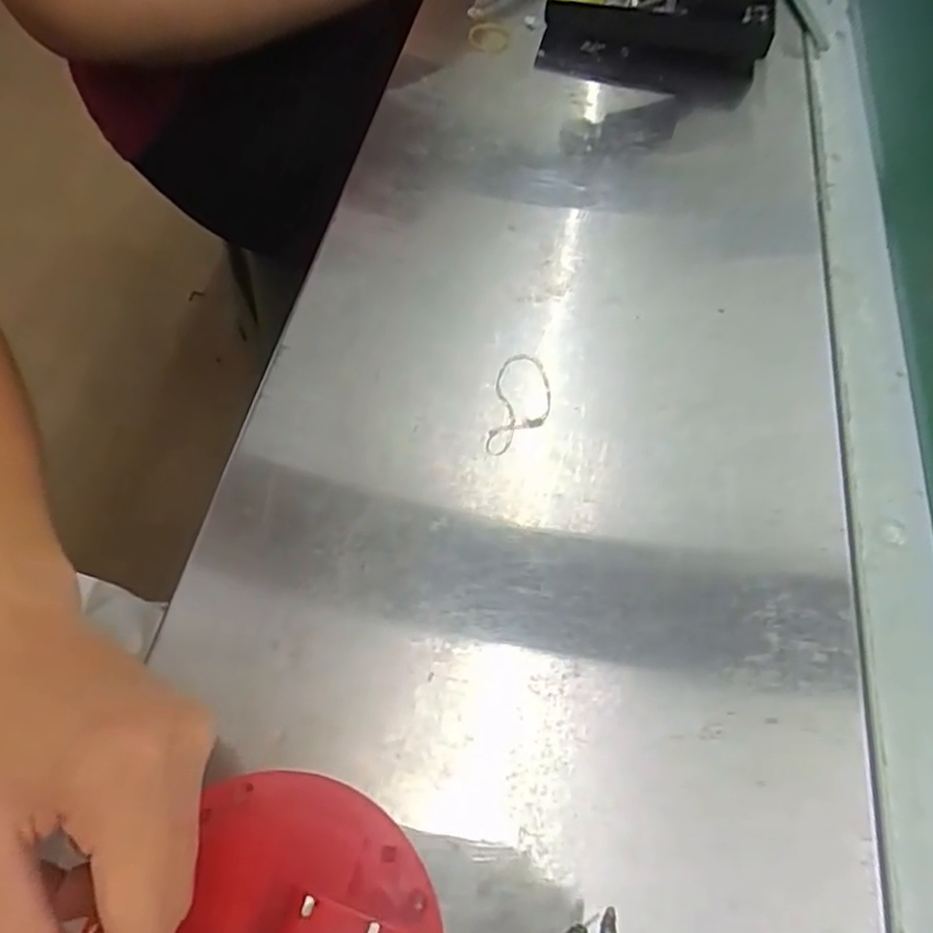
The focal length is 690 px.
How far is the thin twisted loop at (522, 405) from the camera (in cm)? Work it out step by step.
Endpoints: (521, 353), (503, 454)
Actual size ~ 5.4 cm
Size in pixels = sqrt((521 - 503)**2 + (454 - 353)**2) = 103 px
Depth = focal length * actual size / size in pixels = 690 * 5.4 / 103 = 36.2 cm
